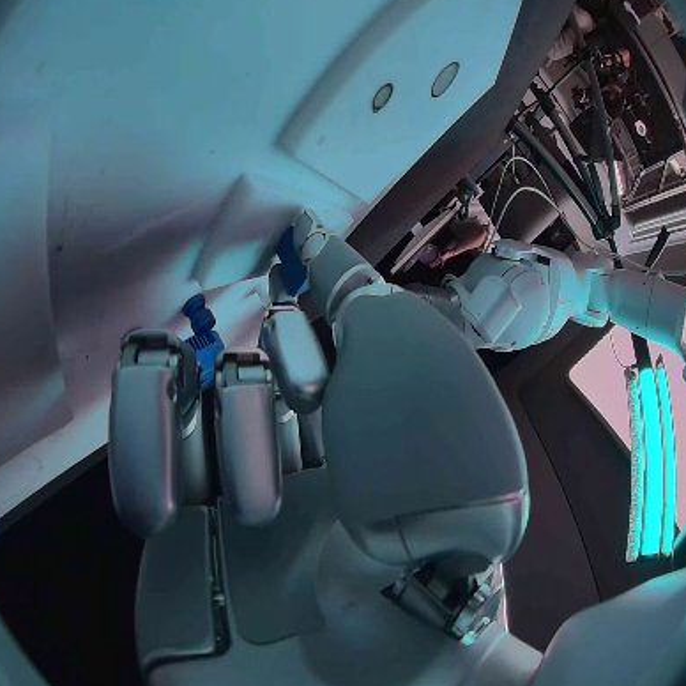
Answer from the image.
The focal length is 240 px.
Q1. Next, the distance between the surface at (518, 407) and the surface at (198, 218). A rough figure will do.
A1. Estimated: 2747 mm.

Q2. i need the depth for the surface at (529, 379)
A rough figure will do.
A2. Around 2122 mm.

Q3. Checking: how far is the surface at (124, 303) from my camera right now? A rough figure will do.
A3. Its depth is about 72 mm.

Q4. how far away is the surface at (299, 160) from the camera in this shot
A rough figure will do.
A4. Approximately 92 mm.

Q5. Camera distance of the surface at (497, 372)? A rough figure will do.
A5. Approximately 2658 mm.

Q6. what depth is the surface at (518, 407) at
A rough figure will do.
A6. About 2021 mm from the camera.

